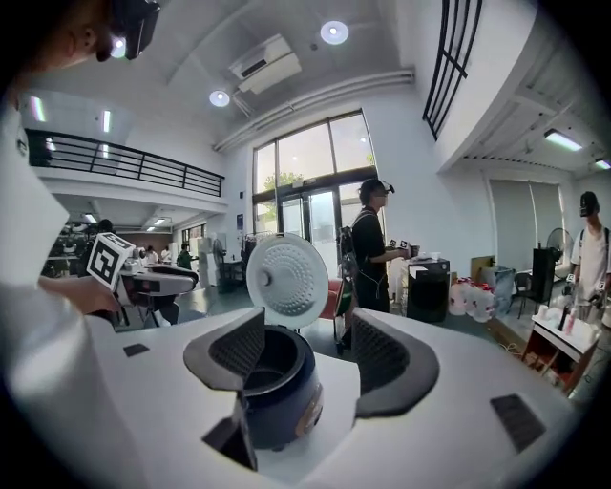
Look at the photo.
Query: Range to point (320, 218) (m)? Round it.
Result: 3.4 metres.
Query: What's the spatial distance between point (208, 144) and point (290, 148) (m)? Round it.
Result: 3.0 metres.
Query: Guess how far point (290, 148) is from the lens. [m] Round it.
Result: 3.7 metres.
